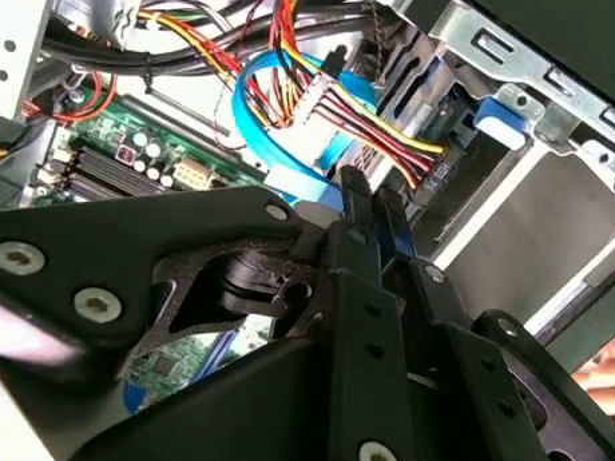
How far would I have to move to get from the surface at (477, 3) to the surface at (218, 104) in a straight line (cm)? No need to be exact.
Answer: 21
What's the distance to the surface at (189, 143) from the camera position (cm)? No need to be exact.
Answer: 33
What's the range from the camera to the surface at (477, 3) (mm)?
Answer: 138
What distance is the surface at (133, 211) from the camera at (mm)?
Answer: 92
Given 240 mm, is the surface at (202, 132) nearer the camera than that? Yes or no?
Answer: no
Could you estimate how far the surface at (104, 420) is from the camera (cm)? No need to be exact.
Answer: 7
